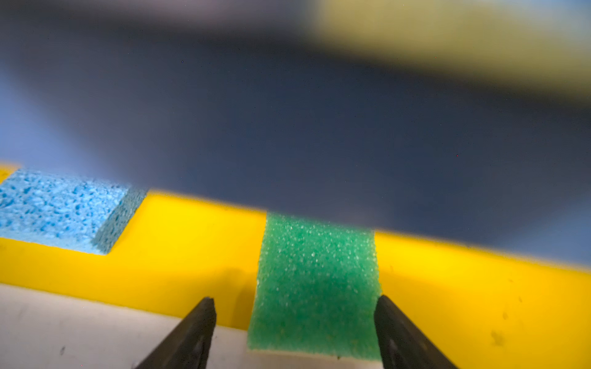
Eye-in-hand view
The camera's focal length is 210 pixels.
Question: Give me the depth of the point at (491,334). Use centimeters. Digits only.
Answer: 12.0

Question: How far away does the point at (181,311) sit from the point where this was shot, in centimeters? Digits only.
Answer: 11.3

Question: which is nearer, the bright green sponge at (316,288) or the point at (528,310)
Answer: bright green sponge at (316,288)

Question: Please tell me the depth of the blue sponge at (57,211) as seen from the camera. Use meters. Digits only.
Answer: 0.121

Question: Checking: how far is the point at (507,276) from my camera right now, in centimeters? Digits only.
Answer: 14.0

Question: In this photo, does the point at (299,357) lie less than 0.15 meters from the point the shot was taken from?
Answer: yep

